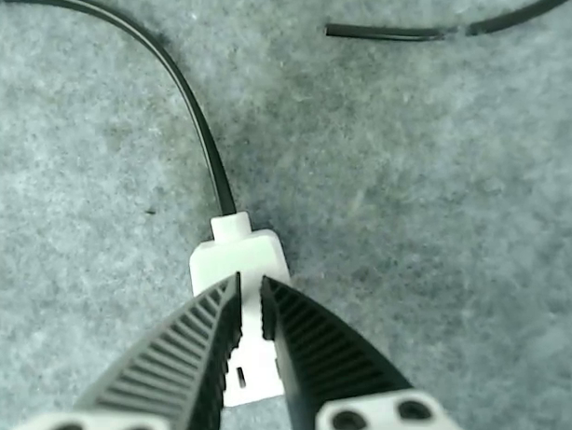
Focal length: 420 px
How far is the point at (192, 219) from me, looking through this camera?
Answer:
About 5.1 in
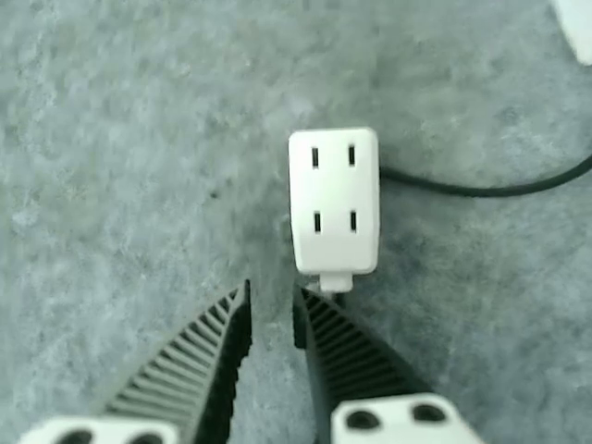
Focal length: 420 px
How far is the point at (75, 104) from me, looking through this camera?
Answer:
About 6.6 in
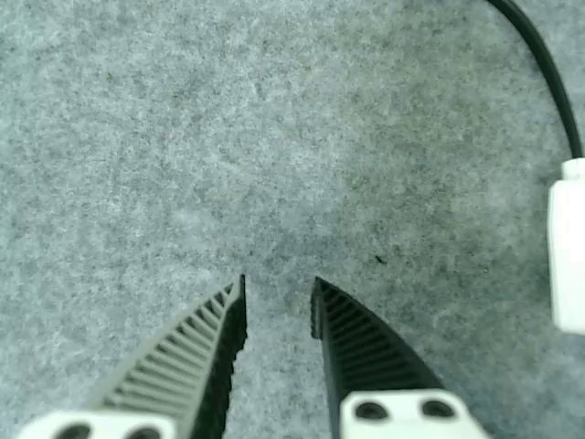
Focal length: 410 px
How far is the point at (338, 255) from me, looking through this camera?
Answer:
About 5.9 in
